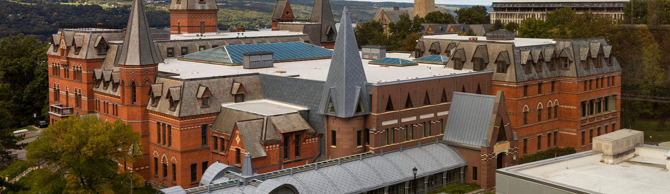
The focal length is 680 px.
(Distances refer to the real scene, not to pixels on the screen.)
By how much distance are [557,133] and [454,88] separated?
1689cm

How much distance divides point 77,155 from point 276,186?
18738 mm

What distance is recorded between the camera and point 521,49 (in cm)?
7100

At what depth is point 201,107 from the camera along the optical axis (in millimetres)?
61781

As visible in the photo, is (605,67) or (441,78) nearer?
(441,78)

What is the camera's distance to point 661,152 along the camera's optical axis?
47.2 meters

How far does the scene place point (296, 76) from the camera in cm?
6744

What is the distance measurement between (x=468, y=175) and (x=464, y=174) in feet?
1.38

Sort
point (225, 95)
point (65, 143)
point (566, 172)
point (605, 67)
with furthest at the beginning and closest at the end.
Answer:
point (605, 67) → point (225, 95) → point (65, 143) → point (566, 172)

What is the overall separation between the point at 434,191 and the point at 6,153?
4180 cm

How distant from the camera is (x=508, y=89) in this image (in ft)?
228

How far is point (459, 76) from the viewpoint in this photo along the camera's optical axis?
2623 inches

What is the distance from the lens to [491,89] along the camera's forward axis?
70750 mm

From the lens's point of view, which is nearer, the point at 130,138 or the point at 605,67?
the point at 130,138

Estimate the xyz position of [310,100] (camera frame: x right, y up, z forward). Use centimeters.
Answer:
(-229, -31, 6225)

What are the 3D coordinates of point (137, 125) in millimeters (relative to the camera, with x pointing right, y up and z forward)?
(-18891, -2690, 65000)

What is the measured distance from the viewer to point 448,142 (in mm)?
64000

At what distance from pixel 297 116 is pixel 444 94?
585 inches

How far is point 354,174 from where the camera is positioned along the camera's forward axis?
2122 inches

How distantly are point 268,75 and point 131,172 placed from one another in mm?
17221

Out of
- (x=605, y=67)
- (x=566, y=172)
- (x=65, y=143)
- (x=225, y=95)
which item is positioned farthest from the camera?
(x=605, y=67)

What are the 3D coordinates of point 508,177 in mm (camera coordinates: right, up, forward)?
(10113, -4671, 39594)

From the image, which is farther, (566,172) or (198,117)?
(198,117)
